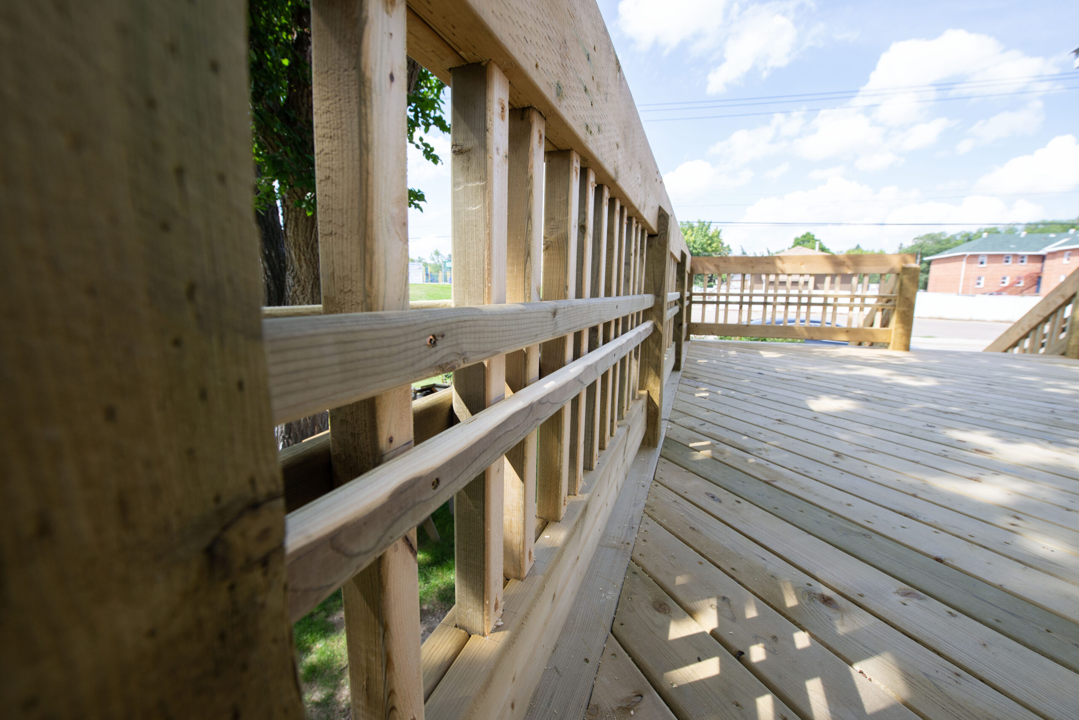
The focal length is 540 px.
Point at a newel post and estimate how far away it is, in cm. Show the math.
Position in the image: (657, 329)
Edges: (650, 445), (659, 208)
Size in pixels = √((659 − 650)² + (445 − 208)²) = 237 px
Physical size ≈ 92.3 cm
Distance = focal length × physical size ÷ size in pixels = 540 × 92.3 ÷ 237 = 210.3 cm
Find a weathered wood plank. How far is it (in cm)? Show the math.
Position in the image: (480, 287)
Edges: (480, 67), (480, 632)
Size in pixels = 632 − 67 = 565 px
Physical size ≈ 89.7 cm
Distance = focal length × physical size ÷ size in pixels = 540 × 89.7 ÷ 565 = 85.7 cm
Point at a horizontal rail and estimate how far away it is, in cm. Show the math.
Position in the image: (408, 347)
Edges: (269, 370), (654, 298)
Size in pixels = √((654 − 269)² + (370 − 298)²) = 392 px
Physical size ≈ 47.0 cm
Distance = focal length × physical size ÷ size in pixels = 540 × 47.0 ÷ 392 = 64.7 cm
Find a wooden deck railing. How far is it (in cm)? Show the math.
Position in the image: (807, 298)
Edges: (691, 295), (913, 300)
Size in pixels = √((913 − 691)² + (300 − 295)²) = 222 px
Physical size ≈ 206.1 cm
Distance = focal length × physical size ÷ size in pixels = 540 × 206.1 ÷ 222 = 501.3 cm
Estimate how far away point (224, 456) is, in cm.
52.5
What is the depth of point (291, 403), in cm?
58.0
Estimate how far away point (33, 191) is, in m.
0.47
